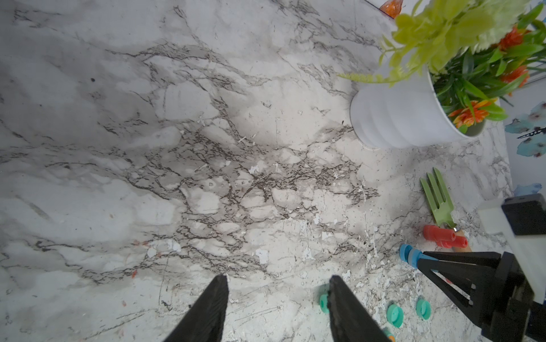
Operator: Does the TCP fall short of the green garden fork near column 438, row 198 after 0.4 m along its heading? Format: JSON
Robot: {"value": false}
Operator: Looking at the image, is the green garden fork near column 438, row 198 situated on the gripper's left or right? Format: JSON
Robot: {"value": "right"}
